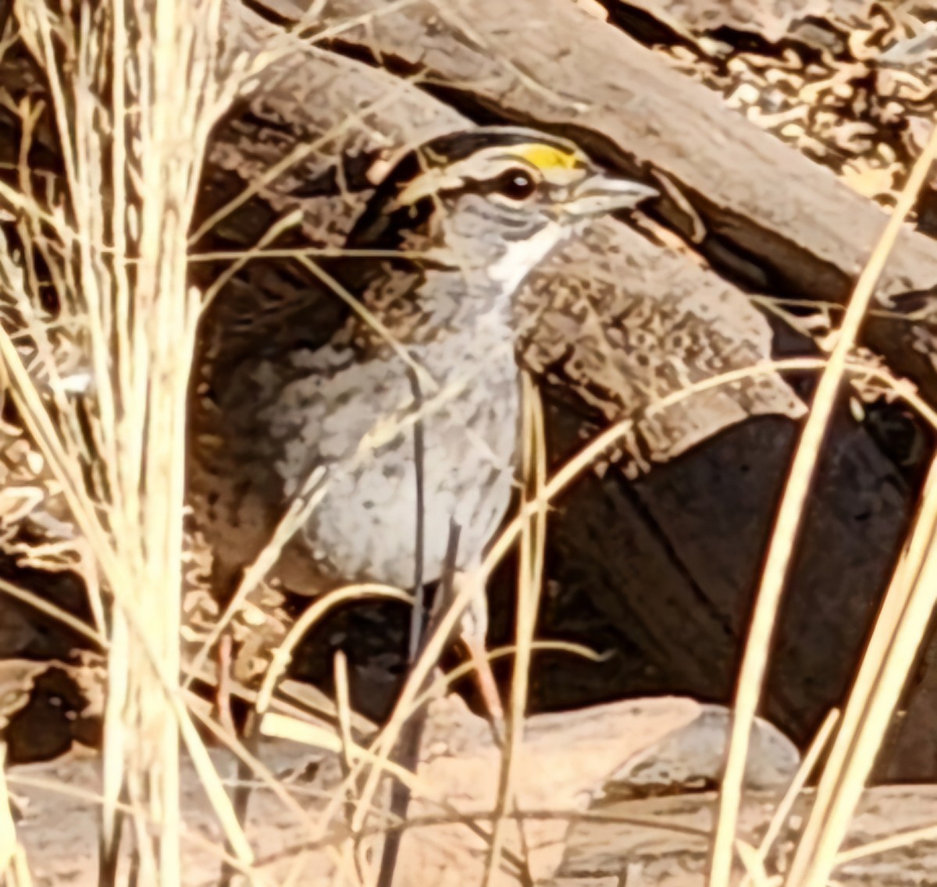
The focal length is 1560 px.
distance camera the rock at pixel (x=704, y=760)
A: 329 mm
B: 213 mm
C: 137 mm
=> B: 213 mm
